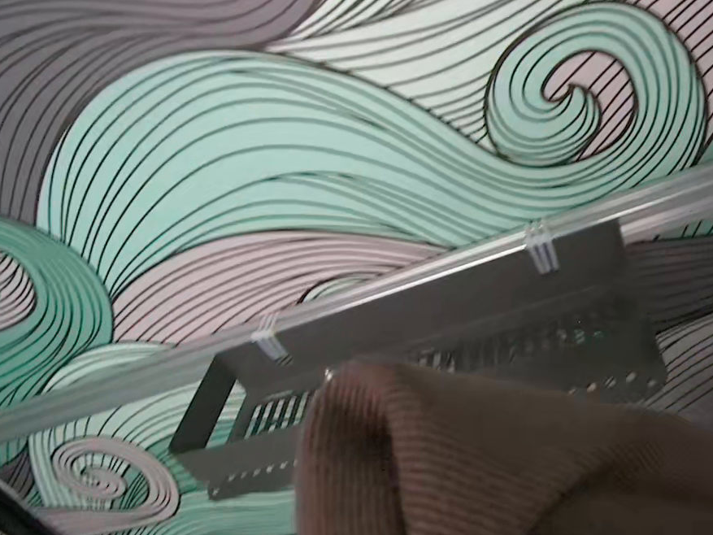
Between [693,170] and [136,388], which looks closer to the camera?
[693,170]

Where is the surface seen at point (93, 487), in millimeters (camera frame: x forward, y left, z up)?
(819, 360, -289)

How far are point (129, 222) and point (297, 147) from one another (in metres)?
0.187

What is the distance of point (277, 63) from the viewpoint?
0.438 metres

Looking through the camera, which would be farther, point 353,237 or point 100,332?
point 100,332

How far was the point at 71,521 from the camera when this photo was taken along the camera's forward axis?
2.870ft

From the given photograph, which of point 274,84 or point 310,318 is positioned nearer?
point 274,84

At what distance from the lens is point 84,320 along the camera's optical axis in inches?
24.94

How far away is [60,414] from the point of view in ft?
2.274

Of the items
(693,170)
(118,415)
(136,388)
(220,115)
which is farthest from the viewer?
(118,415)

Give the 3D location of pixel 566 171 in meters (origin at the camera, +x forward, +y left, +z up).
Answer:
(0.440, -0.177, 0.075)

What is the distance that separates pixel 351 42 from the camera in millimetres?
419

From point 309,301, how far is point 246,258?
72 millimetres

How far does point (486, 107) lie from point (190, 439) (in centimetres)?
36.6

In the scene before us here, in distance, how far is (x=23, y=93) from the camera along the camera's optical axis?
1.617ft

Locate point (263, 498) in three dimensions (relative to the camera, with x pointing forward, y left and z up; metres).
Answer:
(0.780, 0.122, -0.300)

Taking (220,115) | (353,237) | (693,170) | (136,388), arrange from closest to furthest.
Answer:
(693,170), (220,115), (353,237), (136,388)

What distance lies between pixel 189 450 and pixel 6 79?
321mm

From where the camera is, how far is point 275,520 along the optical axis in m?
0.803

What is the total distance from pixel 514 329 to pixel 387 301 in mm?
117

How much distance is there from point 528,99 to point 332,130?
0.160 m

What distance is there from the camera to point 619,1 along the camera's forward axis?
1.197 ft

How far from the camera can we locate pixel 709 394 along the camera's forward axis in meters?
0.549
